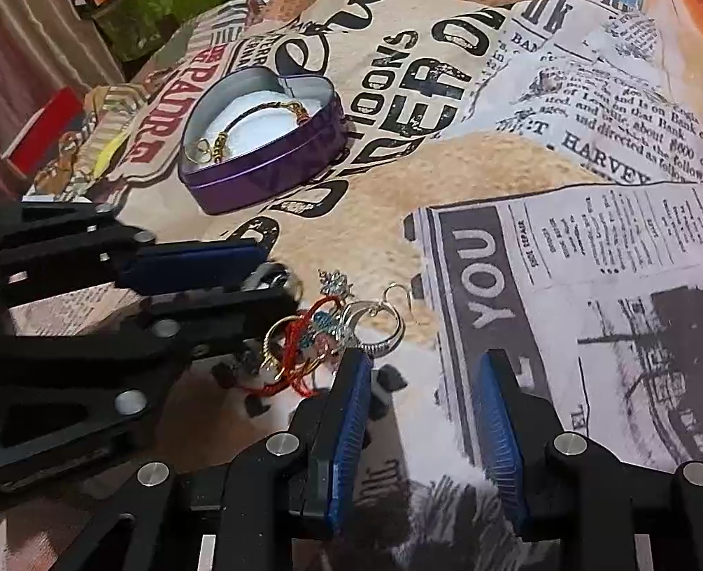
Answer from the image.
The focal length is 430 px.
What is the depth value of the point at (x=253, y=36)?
13.0 inches
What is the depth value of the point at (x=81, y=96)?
56.7 inches
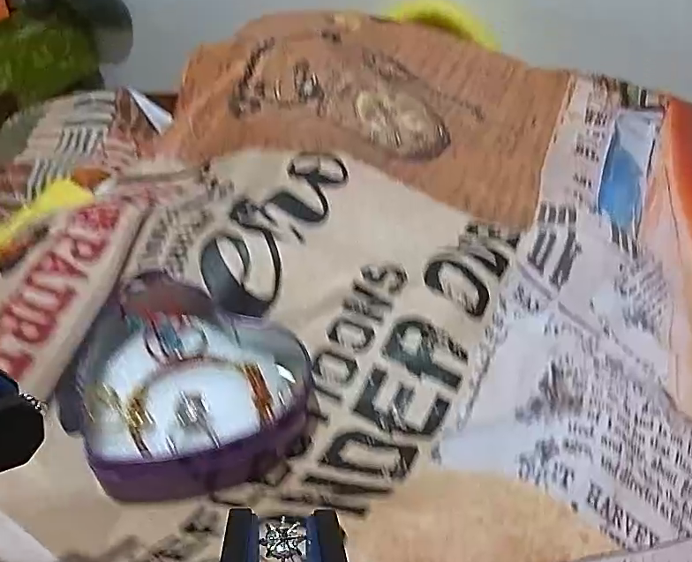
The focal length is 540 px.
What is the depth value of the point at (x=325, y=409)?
9.7 inches
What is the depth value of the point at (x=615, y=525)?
7.4 inches
